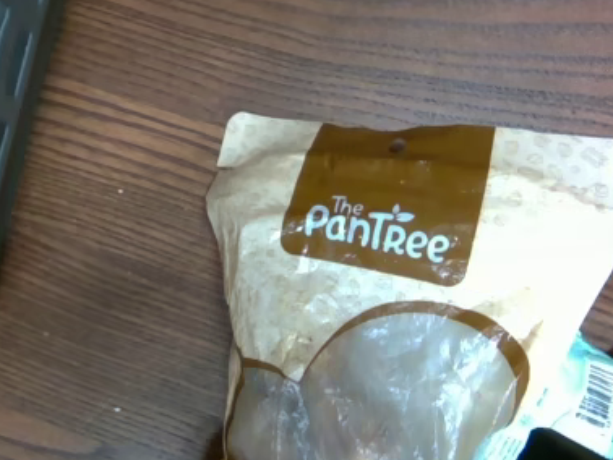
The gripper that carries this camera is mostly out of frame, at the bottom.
1. Is the PanTree snack pouch near 417,240 less than 30 cm away from the gripper tips or not?
yes
